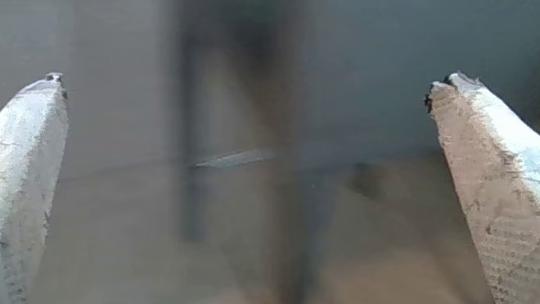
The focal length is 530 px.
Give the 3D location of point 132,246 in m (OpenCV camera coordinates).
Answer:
(-0.268, 0.182, 1.013)

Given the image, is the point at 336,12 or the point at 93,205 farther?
the point at 93,205

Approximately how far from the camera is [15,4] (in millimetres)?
1693

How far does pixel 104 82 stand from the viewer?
1.40 meters

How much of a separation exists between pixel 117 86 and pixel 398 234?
0.80 m

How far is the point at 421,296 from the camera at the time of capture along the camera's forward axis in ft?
3.23

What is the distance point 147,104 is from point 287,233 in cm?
95.0

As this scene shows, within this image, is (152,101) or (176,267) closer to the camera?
(176,267)

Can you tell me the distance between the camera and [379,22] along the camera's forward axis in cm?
34.9

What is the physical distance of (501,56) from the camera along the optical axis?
41.2 cm

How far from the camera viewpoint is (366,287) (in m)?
0.99

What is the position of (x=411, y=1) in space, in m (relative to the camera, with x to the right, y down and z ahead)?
(0.089, -0.096, 0.347)

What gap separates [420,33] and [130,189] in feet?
2.86

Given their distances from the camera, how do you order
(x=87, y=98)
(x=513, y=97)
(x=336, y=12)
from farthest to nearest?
(x=87, y=98)
(x=513, y=97)
(x=336, y=12)

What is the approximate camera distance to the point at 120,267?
3.201 feet

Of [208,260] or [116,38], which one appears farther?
[116,38]

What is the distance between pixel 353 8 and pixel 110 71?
121.8cm

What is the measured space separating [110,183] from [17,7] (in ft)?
3.03

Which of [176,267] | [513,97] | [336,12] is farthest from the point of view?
[176,267]

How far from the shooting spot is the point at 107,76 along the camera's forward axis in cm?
142.4

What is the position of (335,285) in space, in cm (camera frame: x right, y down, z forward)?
(11.4, 23.8, 98.7)

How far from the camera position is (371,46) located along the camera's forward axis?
0.36 meters

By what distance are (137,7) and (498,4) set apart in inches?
59.72
